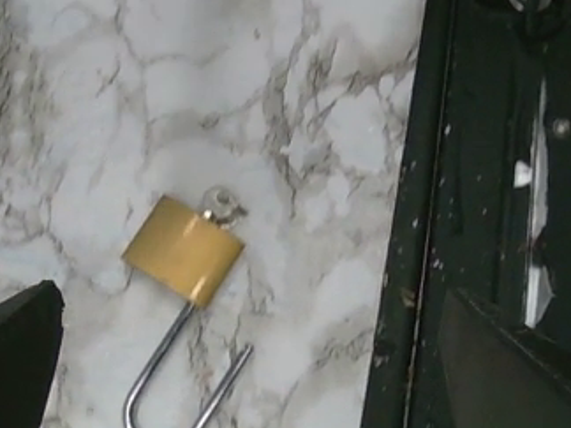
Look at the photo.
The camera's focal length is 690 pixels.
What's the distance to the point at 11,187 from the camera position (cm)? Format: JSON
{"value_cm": 41.4}

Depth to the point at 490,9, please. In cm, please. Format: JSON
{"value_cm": 47.4}

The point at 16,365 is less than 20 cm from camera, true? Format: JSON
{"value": true}

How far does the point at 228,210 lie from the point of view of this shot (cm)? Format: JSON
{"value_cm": 41.1}

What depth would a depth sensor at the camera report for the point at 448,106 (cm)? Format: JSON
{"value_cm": 45.2}

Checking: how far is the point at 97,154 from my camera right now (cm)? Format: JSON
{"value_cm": 42.4}

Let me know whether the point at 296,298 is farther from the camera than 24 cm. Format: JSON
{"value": true}

